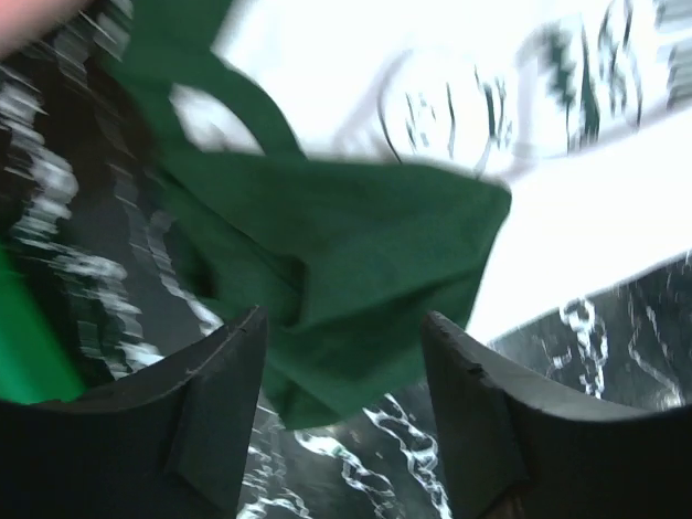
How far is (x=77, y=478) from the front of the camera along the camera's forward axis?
0.052m

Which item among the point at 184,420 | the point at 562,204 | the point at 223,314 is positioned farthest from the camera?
the point at 562,204

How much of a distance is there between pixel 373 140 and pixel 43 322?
0.264 meters

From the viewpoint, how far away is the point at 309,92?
288 millimetres

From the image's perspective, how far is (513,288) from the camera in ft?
1.007

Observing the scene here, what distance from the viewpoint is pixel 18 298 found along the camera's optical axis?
0.953 ft

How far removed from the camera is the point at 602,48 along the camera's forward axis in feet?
0.953

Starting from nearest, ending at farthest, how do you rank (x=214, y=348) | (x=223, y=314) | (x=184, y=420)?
(x=184, y=420), (x=214, y=348), (x=223, y=314)

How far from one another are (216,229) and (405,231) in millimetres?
120

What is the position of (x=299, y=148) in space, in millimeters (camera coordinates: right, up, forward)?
(-31, 75, 293)

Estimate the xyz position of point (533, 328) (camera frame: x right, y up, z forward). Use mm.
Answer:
(140, -52, 319)

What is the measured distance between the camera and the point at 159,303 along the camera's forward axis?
0.999 feet

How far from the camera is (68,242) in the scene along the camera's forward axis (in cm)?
29.7

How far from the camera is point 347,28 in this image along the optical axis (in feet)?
0.924

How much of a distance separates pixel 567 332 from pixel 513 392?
0.279m

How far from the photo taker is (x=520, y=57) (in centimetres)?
28.8

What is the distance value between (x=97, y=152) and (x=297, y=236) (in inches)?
5.91

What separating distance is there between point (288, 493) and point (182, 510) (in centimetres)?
28.2

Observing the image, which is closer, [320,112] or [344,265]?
[344,265]

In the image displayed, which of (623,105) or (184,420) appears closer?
(184,420)

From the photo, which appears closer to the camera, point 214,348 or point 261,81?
point 214,348

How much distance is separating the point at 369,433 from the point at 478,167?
8.28 inches

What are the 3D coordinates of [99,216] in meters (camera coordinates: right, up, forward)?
(-0.170, 0.029, 0.296)
